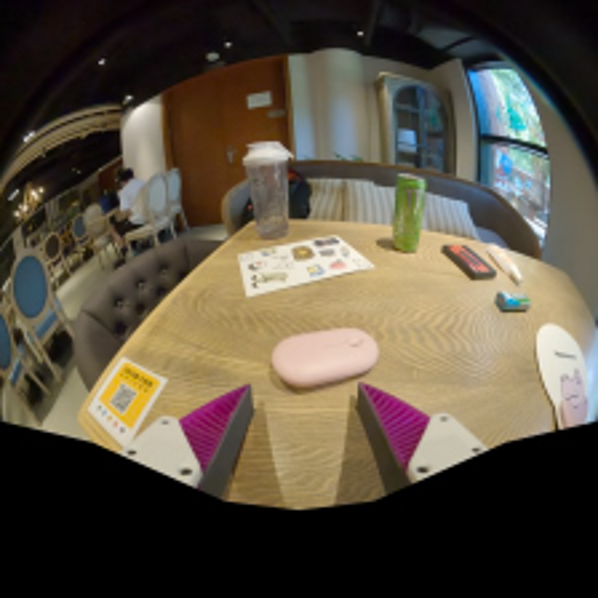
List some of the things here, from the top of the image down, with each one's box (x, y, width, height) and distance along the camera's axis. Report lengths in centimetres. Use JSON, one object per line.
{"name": "clear plastic cup", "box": [243, 141, 48, 99], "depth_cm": 40.3}
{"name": "blue white chair", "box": [166, 168, 24, 62], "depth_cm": 231.7}
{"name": "green can", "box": [392, 174, 35, 80], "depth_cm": 36.3}
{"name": "blue white chair", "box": [125, 174, 51, 74], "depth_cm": 206.7}
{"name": "striped cushion", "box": [307, 179, 37, 43], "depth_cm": 126.7}
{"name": "striped cushion", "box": [344, 179, 51, 45], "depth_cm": 108.7}
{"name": "striped cushion", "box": [422, 192, 59, 48], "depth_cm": 101.5}
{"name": "white sticker sheet", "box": [238, 235, 136, 61], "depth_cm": 40.5}
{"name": "gray tufted armchair", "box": [75, 238, 147, 152], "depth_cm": 55.5}
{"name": "pink oval case", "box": [272, 328, 107, 59], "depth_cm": 21.6}
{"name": "yellow QR code card", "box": [88, 358, 80, 88], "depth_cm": 20.3}

